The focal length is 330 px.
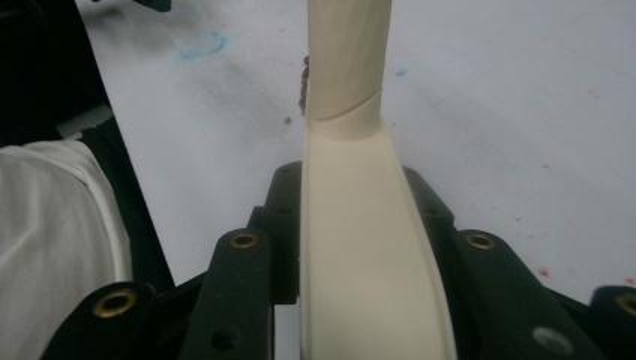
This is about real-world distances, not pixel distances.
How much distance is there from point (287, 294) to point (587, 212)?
20.0cm

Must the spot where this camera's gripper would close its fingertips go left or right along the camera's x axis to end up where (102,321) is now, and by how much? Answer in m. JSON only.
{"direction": "left", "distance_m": 0.045}

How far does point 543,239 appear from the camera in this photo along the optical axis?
183mm

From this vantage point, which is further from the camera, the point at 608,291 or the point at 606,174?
the point at 606,174

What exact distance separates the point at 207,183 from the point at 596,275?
241mm

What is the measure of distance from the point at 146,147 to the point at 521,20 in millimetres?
349

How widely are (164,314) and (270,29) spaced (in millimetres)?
333

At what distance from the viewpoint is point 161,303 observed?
6.3cm

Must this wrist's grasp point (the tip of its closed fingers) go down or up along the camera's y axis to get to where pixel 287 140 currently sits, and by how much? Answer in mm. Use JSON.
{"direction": "up", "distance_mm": 37}

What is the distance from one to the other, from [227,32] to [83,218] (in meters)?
0.228

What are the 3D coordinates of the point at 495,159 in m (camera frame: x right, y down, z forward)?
(0.119, -0.013, 0.216)

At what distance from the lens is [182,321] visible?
0.065m

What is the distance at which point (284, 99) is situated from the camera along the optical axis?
0.905 feet

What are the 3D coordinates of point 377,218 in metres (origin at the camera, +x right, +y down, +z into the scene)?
(0.015, 0.009, 0.080)

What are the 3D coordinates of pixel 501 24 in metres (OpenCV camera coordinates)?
(0.167, -0.141, 0.294)

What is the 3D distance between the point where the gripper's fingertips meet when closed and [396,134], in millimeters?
141

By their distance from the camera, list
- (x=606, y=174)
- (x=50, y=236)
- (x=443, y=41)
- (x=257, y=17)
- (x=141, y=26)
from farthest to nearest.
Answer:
(x=141, y=26) → (x=257, y=17) → (x=443, y=41) → (x=50, y=236) → (x=606, y=174)

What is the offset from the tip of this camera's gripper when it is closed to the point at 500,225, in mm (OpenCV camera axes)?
(99, 21, 79)

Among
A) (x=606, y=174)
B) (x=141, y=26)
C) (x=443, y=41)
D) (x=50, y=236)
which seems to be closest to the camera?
(x=606, y=174)

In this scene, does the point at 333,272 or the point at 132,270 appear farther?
the point at 132,270

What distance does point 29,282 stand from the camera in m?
0.206

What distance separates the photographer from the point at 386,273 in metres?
0.069

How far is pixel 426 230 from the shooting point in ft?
0.260

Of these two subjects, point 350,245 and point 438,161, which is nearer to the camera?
point 350,245

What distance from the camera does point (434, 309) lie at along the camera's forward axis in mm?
63

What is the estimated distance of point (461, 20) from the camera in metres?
0.305

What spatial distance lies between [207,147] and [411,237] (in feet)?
0.709
